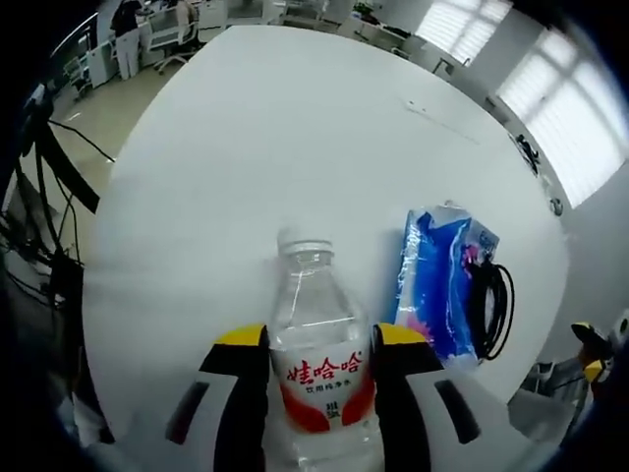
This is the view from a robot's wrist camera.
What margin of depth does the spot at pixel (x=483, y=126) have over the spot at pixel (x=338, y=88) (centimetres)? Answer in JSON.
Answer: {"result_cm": 26.3}
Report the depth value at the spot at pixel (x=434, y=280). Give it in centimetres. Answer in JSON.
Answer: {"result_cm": 14.9}
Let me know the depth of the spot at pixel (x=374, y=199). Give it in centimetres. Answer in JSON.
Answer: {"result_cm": 20.6}
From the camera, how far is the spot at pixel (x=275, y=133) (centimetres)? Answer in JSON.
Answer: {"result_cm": 20.9}
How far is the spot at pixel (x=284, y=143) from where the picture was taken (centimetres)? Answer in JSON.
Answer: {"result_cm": 20.6}
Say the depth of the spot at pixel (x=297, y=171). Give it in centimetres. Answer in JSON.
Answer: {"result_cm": 19.4}
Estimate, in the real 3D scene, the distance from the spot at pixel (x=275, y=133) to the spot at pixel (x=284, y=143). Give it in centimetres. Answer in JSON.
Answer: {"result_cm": 1.9}
